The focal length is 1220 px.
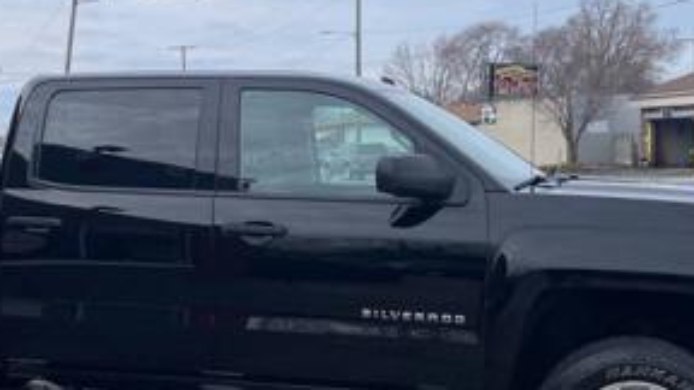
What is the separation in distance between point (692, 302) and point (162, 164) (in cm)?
244

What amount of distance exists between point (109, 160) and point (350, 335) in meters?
1.46

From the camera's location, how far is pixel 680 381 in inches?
204

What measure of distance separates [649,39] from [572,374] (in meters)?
68.8

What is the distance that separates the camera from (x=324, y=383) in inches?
217

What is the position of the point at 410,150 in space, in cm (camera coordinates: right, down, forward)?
(28, -20, 555)

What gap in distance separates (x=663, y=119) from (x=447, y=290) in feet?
202

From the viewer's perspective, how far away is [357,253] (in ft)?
17.7

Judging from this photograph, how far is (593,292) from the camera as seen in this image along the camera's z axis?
5372 mm

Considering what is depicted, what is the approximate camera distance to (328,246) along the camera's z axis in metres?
5.41

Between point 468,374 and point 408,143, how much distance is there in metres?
1.07

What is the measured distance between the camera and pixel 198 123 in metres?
5.75

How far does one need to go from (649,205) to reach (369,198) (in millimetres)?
1180

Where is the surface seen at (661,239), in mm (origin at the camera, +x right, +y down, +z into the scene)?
(1301, 189, 5240)

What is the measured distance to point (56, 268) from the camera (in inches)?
223

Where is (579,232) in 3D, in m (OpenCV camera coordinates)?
(0.98, 0.16, 5.29)

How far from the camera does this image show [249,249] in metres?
5.49

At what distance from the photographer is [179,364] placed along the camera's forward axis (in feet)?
18.4
